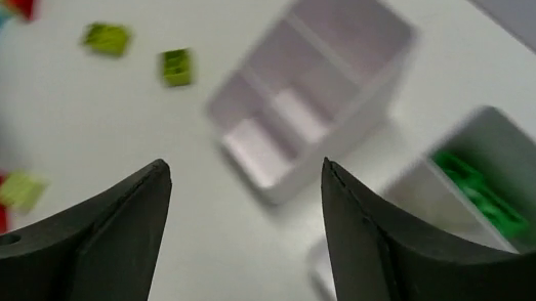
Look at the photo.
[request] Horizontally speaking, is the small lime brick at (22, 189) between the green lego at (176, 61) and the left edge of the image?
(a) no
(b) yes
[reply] b
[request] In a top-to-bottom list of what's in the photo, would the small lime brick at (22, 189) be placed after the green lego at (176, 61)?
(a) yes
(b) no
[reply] a
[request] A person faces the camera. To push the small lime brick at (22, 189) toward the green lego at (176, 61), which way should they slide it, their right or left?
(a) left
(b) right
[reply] a
